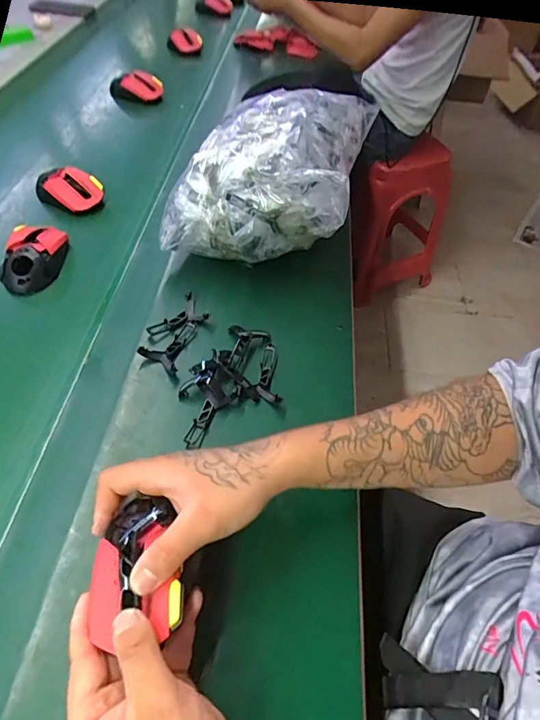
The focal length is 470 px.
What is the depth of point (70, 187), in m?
0.68
